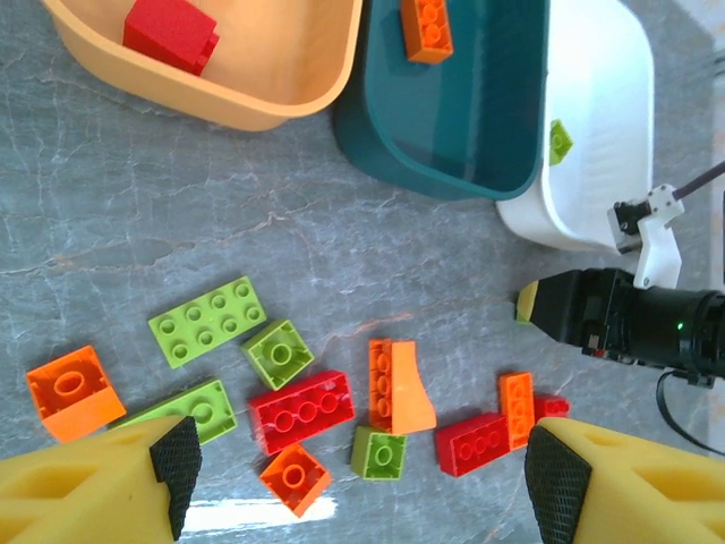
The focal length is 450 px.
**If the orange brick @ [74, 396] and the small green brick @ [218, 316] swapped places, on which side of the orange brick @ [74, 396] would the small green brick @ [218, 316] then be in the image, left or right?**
left

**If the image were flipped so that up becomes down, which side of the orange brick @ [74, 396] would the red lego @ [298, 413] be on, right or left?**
right

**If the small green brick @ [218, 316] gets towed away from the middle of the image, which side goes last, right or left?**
right

